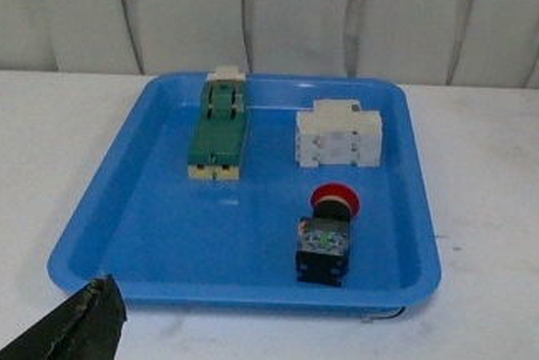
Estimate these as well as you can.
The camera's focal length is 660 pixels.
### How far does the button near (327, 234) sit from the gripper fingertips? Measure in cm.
37.2cm.

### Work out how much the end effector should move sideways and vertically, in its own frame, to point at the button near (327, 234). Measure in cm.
Left by 0.3cm, then down by 22.1cm.

